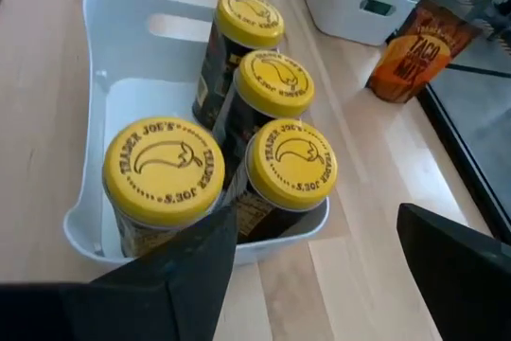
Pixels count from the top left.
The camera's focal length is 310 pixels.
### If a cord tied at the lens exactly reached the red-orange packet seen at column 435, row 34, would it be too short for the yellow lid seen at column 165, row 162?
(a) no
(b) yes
(a) no

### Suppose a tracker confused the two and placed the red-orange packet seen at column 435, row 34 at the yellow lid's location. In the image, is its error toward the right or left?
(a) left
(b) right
(a) left

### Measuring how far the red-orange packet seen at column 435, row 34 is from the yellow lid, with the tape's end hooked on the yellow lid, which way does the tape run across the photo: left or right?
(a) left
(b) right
(b) right

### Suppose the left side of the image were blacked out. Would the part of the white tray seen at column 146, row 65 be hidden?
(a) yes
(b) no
(a) yes

